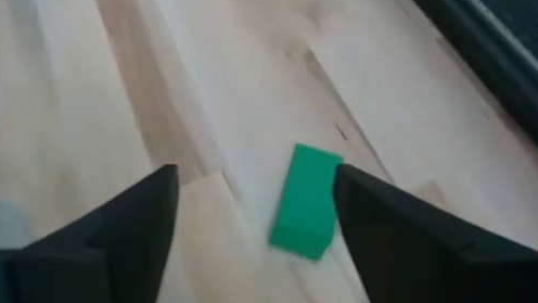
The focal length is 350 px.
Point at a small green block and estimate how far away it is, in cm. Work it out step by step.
Position in the image: (306, 199)
Edge pixels: (295, 253), (326, 151)
Size in pixels = sqrt((326 - 295)**2 + (253 - 151)**2) = 107 px
Actual size ~ 6.0 cm
Distance = focal length * actual size / size in pixels = 350 * 6.0 / 107 = 19.6 cm
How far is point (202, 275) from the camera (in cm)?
18.7
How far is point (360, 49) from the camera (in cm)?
24.9
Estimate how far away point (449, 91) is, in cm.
23.2
